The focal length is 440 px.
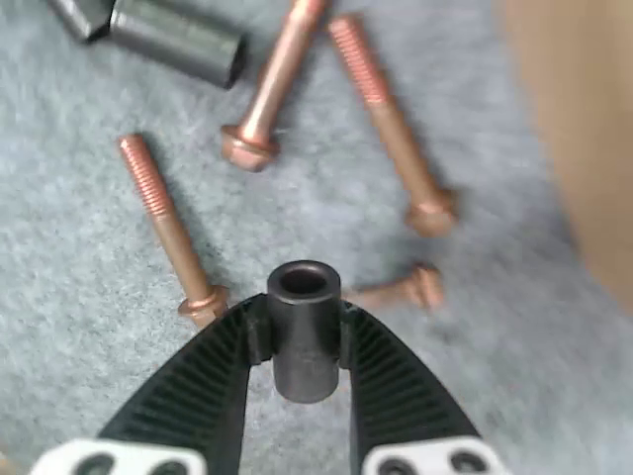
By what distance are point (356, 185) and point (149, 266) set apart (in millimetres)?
89

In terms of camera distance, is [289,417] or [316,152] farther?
[289,417]

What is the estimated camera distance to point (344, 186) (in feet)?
0.529

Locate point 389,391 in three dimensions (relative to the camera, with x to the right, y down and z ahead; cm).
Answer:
(1.3, 3.2, 9.4)

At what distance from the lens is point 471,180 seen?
6.28 inches

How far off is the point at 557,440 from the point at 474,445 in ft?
0.579

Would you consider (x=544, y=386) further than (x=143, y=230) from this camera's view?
Yes

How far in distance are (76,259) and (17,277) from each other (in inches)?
1.11

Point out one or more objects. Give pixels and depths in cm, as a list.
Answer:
- sleeve [304, 347]: 12.0 cm
- carpet [79, 327]: 19.3 cm

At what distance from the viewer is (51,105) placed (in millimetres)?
150

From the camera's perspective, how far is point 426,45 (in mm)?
139

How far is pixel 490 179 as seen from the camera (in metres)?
0.159

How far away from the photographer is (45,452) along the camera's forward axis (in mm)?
228

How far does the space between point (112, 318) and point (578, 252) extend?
7.48 inches

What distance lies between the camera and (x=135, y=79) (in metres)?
0.146

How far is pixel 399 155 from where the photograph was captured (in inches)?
5.72

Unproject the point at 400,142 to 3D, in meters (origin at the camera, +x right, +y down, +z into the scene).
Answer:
(0.024, -0.031, 0.143)
